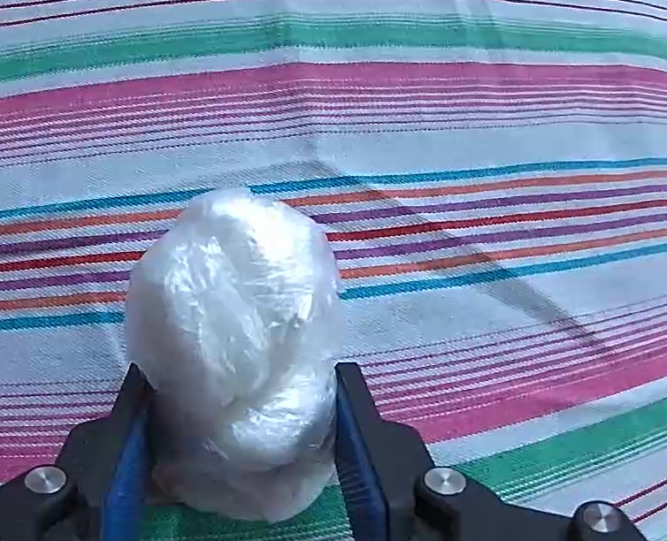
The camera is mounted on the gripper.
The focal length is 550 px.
Give the depth of the striped cloth near (x=256, y=14) relative to the camera.
7 inches.

the depth at the surface at (x=139, y=394)?
4 inches.

Give me the direct distance from the striped cloth near (x=256, y=14) to the surface at (x=0, y=536).
7 inches.

